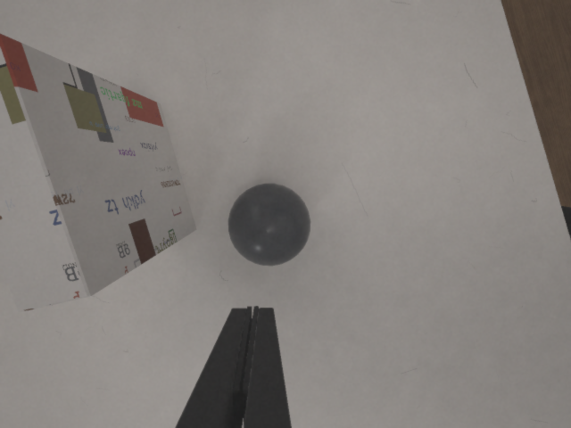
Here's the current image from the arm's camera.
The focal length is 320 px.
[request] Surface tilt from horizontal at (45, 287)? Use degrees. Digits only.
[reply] 0
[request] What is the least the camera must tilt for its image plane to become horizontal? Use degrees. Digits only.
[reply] 9
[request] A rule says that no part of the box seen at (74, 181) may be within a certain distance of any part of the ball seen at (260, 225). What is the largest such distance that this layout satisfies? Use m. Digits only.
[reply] 0.033
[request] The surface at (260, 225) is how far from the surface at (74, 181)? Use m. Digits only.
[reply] 0.097
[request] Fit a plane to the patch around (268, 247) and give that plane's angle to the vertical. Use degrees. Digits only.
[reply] 70
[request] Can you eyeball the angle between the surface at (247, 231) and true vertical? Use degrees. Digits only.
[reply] 66
